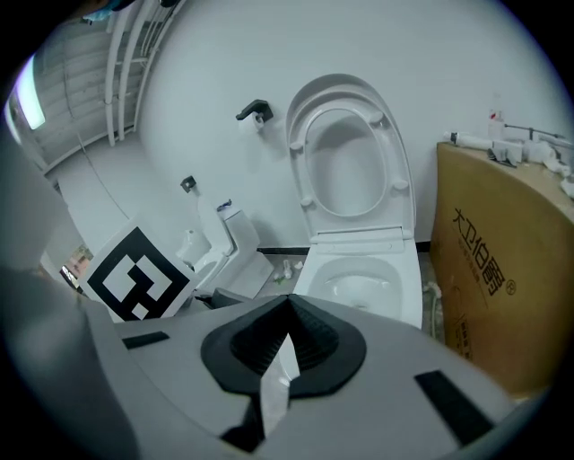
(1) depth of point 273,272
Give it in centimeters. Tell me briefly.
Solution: In this image, the depth of point 273,272 is roughly 116.6 cm.
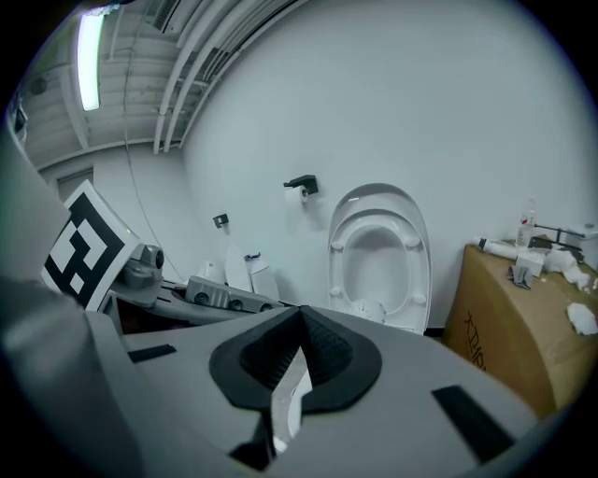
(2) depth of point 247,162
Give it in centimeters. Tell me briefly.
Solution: In this image, the depth of point 247,162 is roughly 103.4 cm.
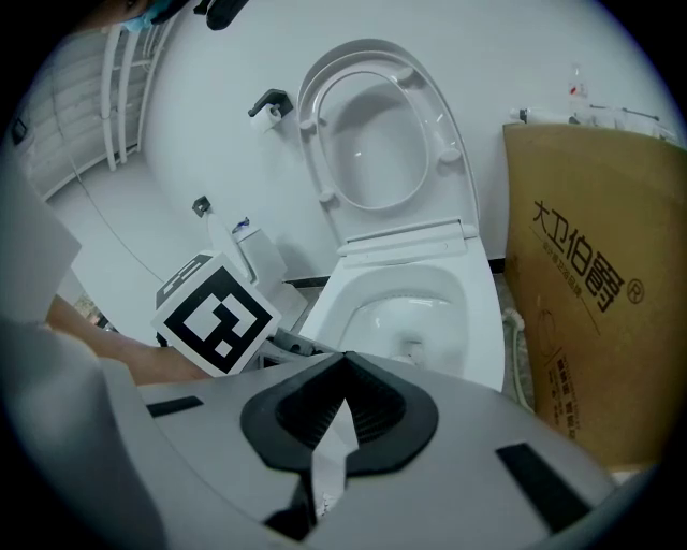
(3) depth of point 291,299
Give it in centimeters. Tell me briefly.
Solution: In this image, the depth of point 291,299 is roughly 106.5 cm.
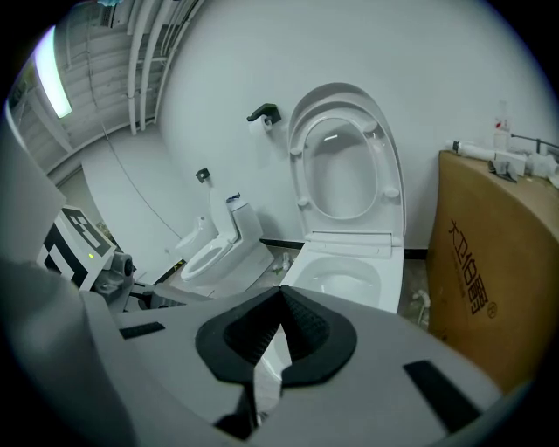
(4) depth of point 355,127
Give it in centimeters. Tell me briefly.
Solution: In this image, the depth of point 355,127 is roughly 28.9 cm.
